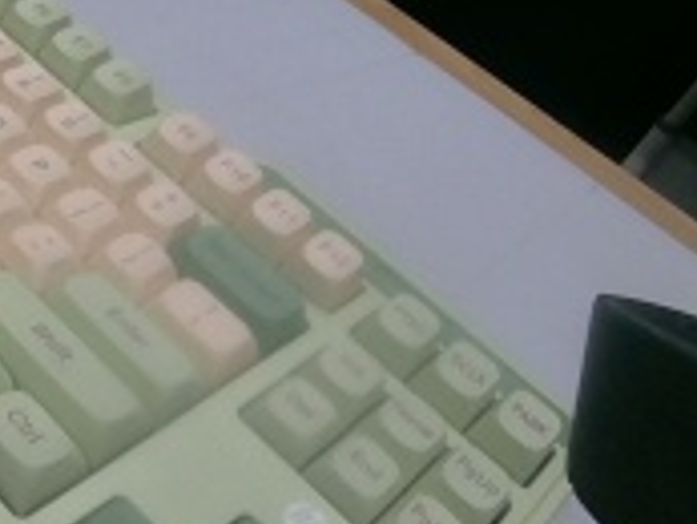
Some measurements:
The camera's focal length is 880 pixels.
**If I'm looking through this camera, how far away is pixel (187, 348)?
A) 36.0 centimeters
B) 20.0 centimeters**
B) 20.0 centimeters

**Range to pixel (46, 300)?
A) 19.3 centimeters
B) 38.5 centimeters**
A) 19.3 centimeters

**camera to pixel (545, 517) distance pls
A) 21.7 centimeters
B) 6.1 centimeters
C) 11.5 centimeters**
A) 21.7 centimeters

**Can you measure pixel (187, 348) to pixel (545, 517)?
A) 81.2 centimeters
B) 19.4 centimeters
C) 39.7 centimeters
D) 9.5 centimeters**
D) 9.5 centimeters

